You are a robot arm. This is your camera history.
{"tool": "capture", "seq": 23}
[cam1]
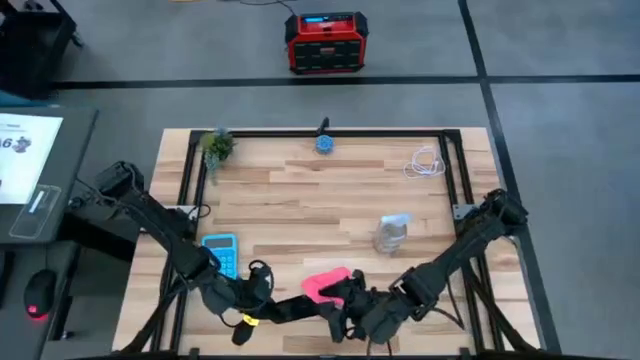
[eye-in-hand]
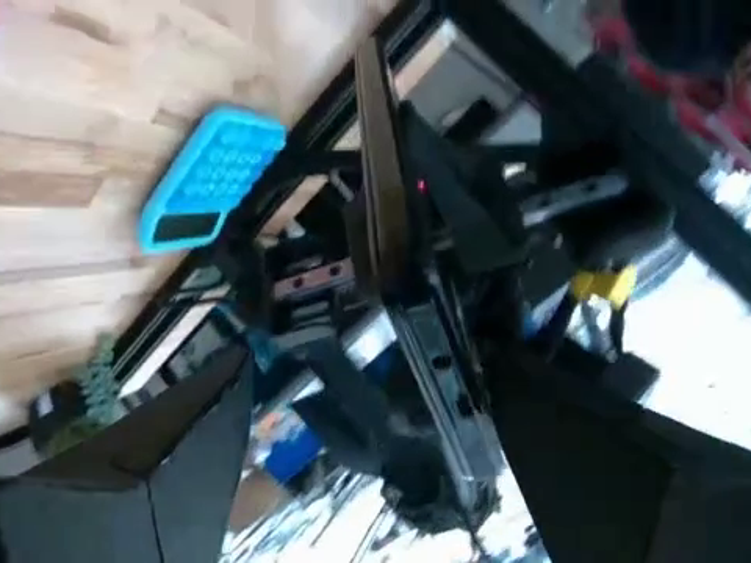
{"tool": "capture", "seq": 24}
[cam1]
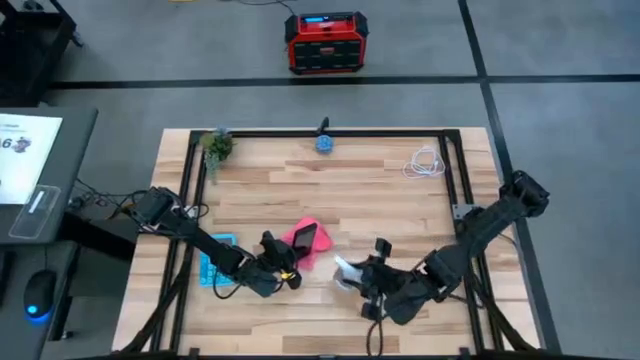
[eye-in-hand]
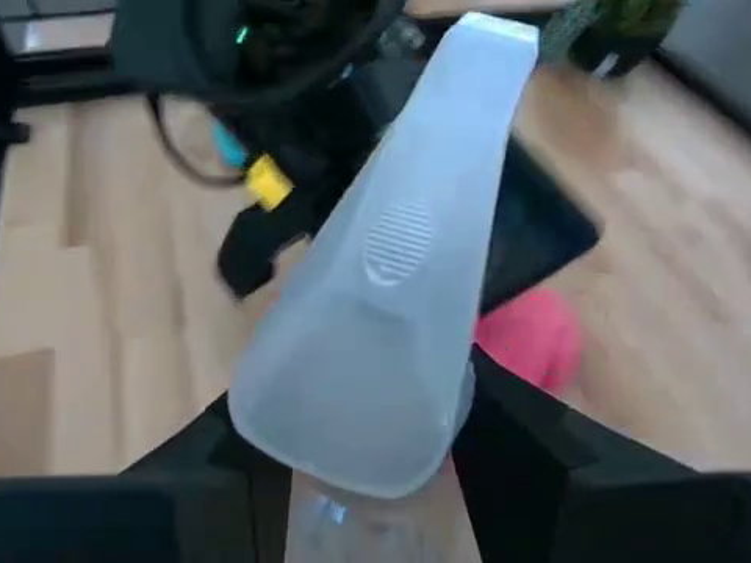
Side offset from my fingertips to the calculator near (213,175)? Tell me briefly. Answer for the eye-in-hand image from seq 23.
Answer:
Around 118mm left.
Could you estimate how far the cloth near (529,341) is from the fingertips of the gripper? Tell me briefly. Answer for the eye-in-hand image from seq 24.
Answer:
261mm, roughly.
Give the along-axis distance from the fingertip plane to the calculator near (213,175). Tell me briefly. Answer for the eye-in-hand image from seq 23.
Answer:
Around 382mm to go.
